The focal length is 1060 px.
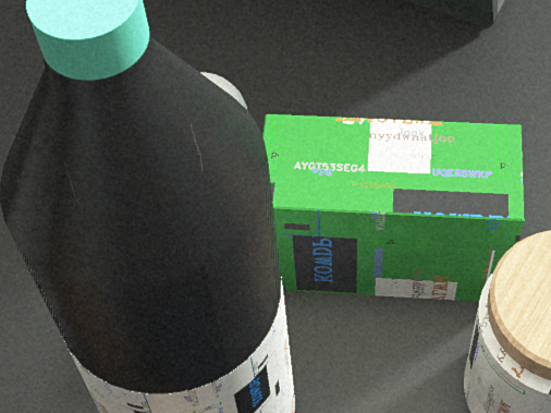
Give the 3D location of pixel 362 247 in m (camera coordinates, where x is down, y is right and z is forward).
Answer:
(0.021, 0.044, 0.539)

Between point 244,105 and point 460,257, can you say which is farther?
point 244,105

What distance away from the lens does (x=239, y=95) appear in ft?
2.00

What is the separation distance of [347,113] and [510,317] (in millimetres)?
232

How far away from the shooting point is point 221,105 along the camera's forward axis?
0.33 metres

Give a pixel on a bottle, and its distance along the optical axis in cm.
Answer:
[152, 241], 31.5 cm

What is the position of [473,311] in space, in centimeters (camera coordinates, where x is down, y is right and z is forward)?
(5.7, 10.7, 57.1)

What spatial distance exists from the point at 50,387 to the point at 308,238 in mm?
160

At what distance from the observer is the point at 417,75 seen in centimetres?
66.7

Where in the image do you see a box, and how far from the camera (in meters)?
(393, 204), 0.514 meters

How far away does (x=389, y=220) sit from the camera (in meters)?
0.52

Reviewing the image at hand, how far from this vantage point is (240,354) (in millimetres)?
384

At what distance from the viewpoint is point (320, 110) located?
65.5cm

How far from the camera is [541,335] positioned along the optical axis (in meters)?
0.45

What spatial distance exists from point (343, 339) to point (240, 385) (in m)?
0.17

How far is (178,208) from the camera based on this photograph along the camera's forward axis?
314 millimetres

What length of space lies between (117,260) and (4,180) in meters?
0.05
